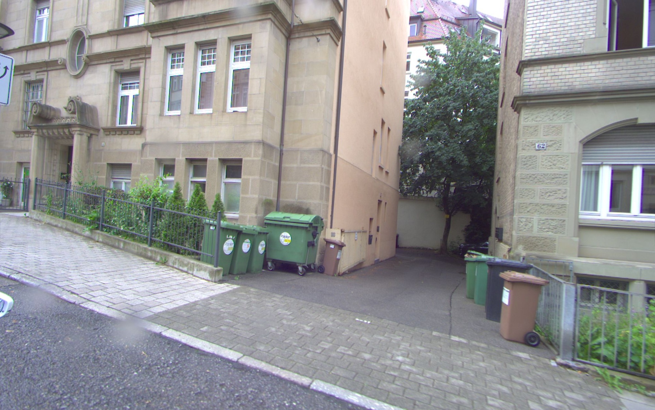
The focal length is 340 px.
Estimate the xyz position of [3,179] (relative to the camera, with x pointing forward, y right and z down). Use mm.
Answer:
(13770, -13304, -1342)

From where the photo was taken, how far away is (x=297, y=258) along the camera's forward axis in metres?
8.08

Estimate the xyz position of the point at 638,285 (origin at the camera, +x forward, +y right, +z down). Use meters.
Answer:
(6.53, 6.00, 1.32)

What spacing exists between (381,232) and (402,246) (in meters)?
11.9

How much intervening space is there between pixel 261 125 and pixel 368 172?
6.05 metres

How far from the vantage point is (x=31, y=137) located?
526 inches

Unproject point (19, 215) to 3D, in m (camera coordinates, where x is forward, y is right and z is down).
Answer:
(11.06, -10.17, 0.04)

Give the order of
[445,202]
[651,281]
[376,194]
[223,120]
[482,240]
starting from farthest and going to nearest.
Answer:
[482,240] → [445,202] → [376,194] → [223,120] → [651,281]

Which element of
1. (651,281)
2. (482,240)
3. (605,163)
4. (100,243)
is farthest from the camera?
(482,240)

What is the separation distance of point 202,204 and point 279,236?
1952mm

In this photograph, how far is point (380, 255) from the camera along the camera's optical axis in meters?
16.4

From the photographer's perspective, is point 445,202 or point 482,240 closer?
point 445,202

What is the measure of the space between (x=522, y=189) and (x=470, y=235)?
63.0ft

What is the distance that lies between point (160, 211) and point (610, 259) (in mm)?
9781

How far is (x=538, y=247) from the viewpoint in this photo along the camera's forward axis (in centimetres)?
724

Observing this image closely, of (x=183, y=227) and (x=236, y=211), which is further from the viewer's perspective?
(x=236, y=211)

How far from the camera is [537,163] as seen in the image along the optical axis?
286 inches

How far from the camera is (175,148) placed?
9476 millimetres

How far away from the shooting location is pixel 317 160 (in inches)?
358

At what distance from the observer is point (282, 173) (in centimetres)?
942

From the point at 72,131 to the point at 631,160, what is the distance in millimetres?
15864

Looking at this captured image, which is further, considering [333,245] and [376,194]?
[376,194]

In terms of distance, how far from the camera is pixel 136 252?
7301mm
